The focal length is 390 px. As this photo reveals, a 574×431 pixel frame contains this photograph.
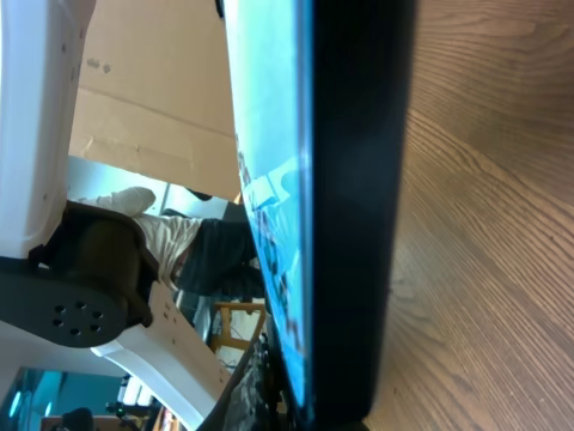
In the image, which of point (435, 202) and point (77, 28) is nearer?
point (77, 28)

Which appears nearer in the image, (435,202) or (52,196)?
(52,196)

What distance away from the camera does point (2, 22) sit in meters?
0.18

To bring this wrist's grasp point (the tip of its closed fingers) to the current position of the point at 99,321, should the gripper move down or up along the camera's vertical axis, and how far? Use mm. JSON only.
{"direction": "down", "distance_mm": 39}

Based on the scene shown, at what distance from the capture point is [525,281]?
0.983 ft

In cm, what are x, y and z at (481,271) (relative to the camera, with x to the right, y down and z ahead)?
(17.5, 5.0, 34.4)

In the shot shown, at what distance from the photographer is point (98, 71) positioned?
774mm

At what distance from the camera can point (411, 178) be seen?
1.571ft

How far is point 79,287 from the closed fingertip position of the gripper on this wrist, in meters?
0.21

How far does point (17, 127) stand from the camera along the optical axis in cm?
21.1

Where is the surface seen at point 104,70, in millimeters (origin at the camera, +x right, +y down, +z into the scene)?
(-363, -290, 775)

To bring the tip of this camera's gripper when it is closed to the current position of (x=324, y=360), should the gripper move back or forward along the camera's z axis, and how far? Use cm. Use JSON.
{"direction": "back", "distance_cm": 4.4}

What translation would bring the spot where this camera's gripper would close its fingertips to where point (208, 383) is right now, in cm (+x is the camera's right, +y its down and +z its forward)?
(-7.5, 12.3, 27.0)

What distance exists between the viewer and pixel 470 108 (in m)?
0.41

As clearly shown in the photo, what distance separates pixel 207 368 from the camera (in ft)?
1.20

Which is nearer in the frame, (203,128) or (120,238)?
(120,238)

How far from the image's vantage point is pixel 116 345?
0.31 meters

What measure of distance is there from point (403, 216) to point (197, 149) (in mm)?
543

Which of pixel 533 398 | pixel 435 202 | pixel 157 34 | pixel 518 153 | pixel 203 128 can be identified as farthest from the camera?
pixel 203 128

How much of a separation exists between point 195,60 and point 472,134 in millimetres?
596

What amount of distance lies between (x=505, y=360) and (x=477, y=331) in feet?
0.12

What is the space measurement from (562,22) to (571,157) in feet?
0.42

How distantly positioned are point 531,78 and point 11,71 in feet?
1.27

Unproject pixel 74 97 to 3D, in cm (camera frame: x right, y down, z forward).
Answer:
(-12.8, -7.1, 23.4)

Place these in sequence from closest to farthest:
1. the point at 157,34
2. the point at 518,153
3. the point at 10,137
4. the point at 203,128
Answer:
the point at 10,137 → the point at 518,153 → the point at 157,34 → the point at 203,128

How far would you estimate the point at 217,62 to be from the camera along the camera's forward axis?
79.7 cm

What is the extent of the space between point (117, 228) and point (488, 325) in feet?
1.03
